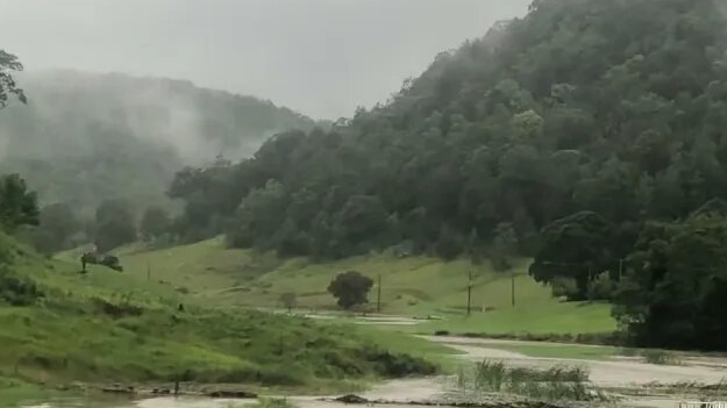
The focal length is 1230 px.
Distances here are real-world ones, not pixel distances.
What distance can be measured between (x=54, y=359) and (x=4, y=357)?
2286 mm

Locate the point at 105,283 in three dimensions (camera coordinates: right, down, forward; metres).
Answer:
(-16.21, 5.03, 78.91)

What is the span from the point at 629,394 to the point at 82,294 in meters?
28.0

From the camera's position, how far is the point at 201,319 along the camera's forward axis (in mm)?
62649

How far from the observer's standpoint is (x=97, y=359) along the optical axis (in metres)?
51.4

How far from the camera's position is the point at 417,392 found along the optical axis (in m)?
53.4

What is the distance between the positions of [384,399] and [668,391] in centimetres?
1474

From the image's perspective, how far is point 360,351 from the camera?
2529 inches

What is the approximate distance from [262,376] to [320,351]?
643cm

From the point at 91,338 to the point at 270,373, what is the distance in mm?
7939

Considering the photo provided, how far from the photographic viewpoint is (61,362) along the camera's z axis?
49728mm

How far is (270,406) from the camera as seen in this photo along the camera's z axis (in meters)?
43.7

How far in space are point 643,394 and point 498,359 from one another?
70.6ft

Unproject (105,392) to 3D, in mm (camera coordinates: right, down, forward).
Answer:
(-9694, 7118, 46903)

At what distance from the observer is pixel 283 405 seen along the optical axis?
44465 mm

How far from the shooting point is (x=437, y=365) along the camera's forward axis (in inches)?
2603

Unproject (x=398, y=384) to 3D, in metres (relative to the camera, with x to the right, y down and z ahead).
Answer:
(1.67, 8.63, 58.58)

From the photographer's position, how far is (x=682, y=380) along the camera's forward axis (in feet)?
206
